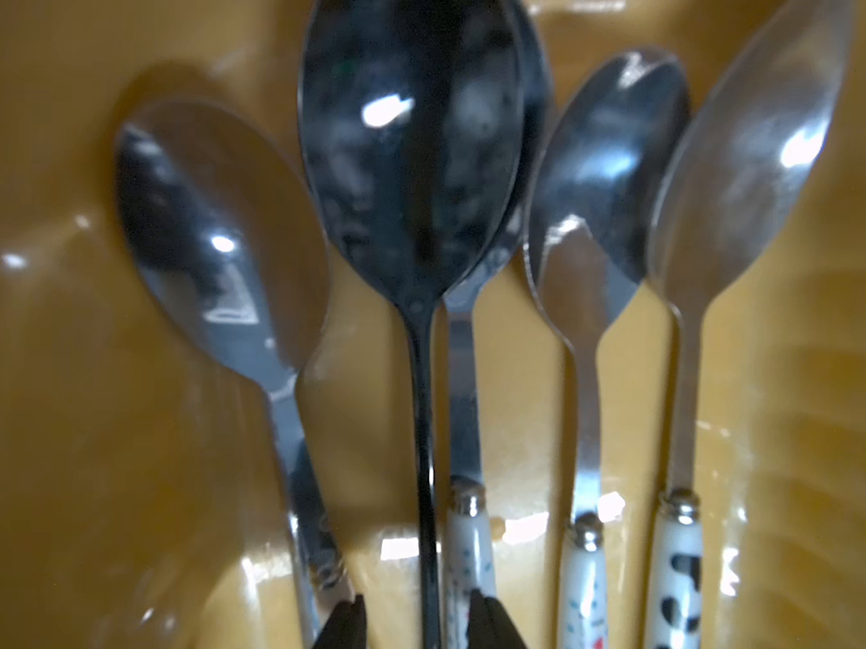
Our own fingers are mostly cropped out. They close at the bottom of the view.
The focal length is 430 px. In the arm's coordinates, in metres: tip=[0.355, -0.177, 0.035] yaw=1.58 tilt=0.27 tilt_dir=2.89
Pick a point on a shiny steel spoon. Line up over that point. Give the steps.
Shiny steel spoon: pixel (222, 227)
Where the gripper would land: (406, 568)
Error right in the image: about -0.033 m
Error up in the image: about 0.077 m
Image right, in the arm's axes = (cos(yaw), sin(yaw)) = (cos(1.58), sin(1.58)) = (-0.009, 1.000)
Image up, in the arm's axes = (-sin(yaw), cos(yaw)) = (-1.000, -0.009)
Move = error right * image right + error up * image up = -0.033 * (-0.009, 1.000) + 0.077 * (-1.000, -0.009) = (-0.077, -0.034) m
Target = tip + move = (0.355, -0.177) + (-0.077, -0.034) = (0.278, -0.211) m
Length of the move = sqrt((-0.077)^2 + (-0.034)^2) = 0.084 m
Lined up already (within 0.02 m)? 0.084 >= 0.02, so no
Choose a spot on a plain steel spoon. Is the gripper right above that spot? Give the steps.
Plain steel spoon: pixel (751, 145)
Where the gripper would land: (406, 568)
Error right in the image: about 0.064 m
Error up in the image: about 0.091 m
Image right, in the arm's axes = (cos(yaw), sin(yaw)) = (cos(1.58), sin(1.58)) = (-0.009, 1.000)
Image up, in the arm's axes = (-sin(yaw), cos(yaw)) = (-1.000, -0.009)
Move = error right * image right + error up * image up = 0.064 * (-0.009, 1.000) + 0.091 * (-1.000, -0.009) = (-0.092, 0.063) m
Target = tip + move = (0.355, -0.177) + (-0.092, 0.063) = (0.263, -0.114) m
Length of the move = sqrt((-0.092)^2 + 0.063^2) = 0.112 m
Lined up (within 0.02 m)? 0.112 >= 0.02, so no
